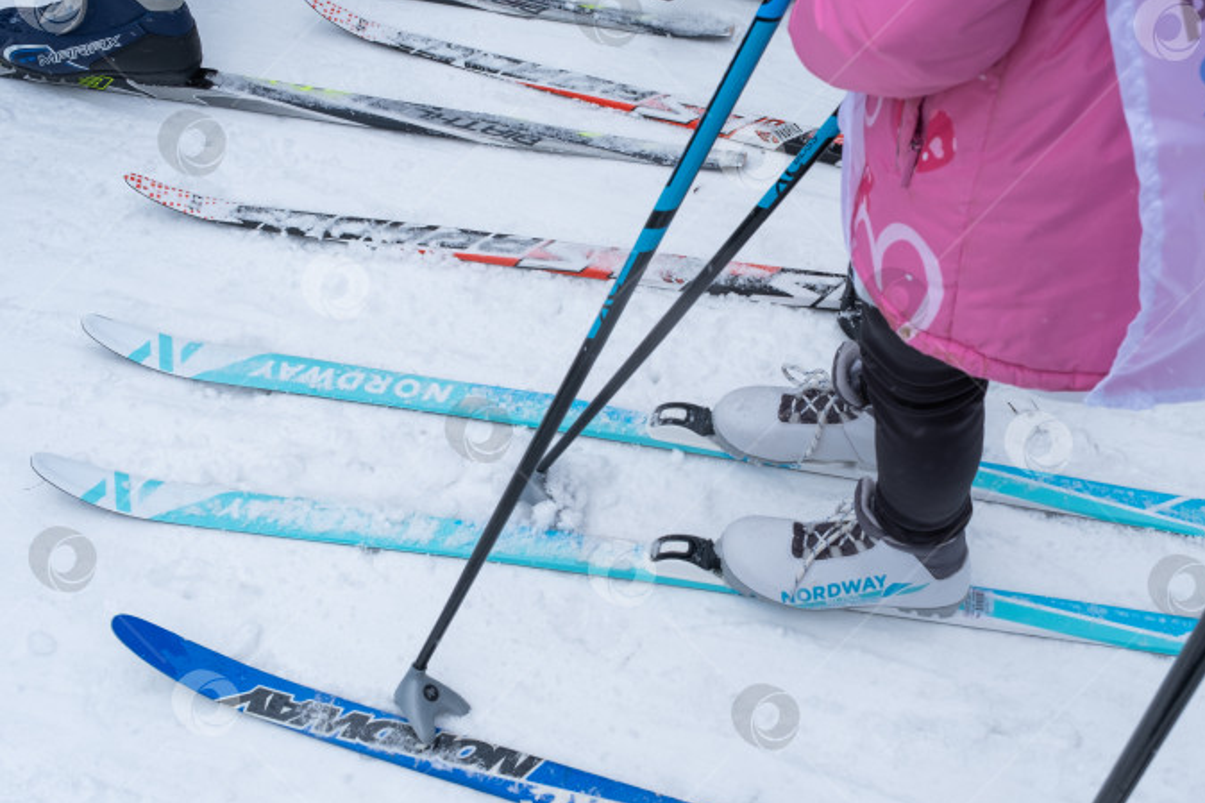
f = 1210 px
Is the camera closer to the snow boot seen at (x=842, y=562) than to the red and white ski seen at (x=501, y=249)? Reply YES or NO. YES
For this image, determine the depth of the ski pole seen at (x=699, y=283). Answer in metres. Approximately 1.154 m
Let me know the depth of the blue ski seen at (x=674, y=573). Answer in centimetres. Approximately 128.8 cm
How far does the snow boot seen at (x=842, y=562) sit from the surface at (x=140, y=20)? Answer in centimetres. Approximately 132.9 cm
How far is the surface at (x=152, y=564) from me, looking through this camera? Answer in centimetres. Approximately 127.4 cm
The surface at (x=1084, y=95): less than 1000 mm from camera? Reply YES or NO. YES
